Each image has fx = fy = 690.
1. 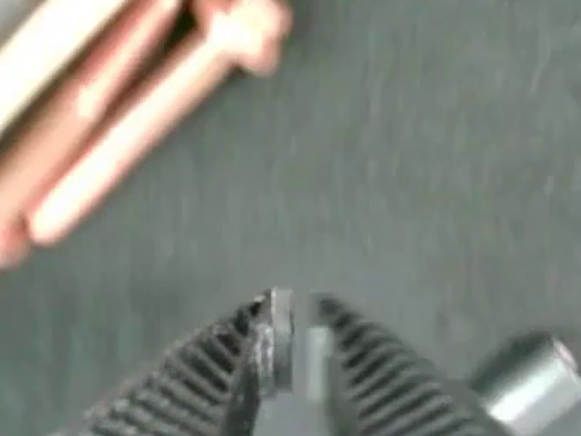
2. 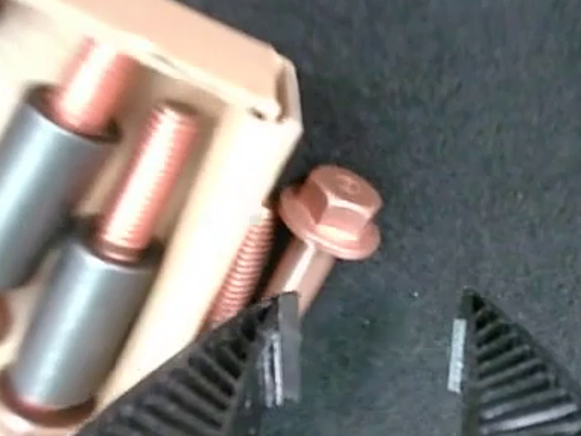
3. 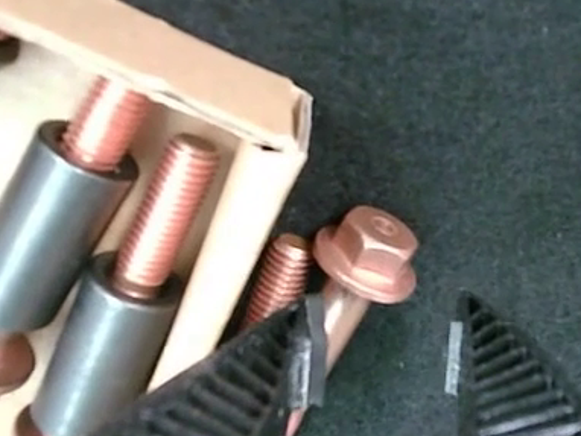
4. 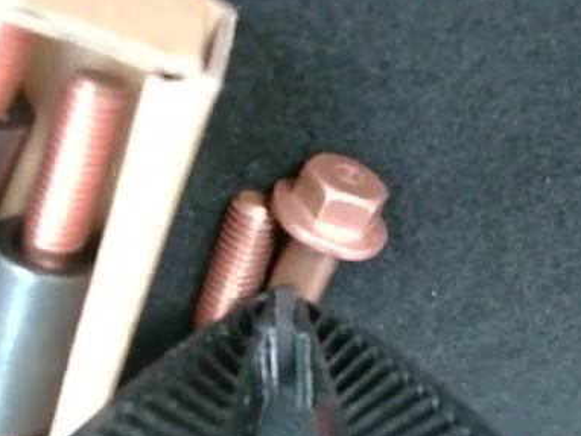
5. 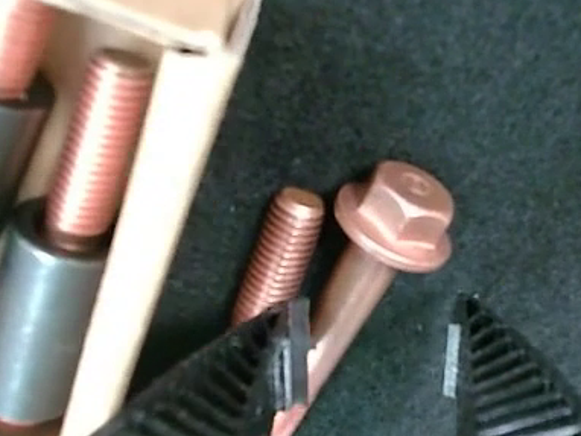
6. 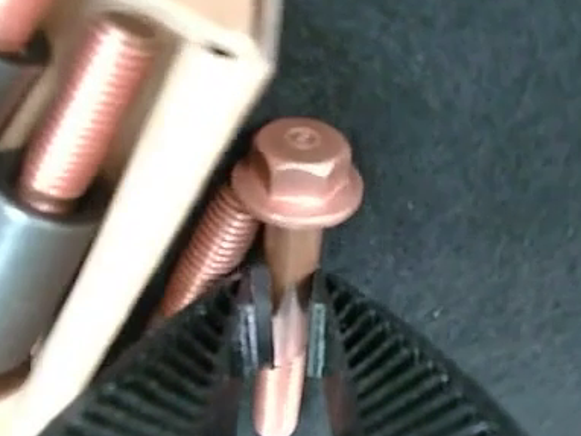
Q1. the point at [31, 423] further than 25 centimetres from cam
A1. no

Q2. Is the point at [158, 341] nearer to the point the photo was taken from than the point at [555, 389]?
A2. yes

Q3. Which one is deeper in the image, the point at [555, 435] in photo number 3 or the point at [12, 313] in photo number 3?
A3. the point at [12, 313] in photo number 3

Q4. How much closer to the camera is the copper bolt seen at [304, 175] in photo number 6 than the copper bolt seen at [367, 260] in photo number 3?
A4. 3.8 centimetres

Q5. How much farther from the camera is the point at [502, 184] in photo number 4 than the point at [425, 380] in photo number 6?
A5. 5.1 centimetres

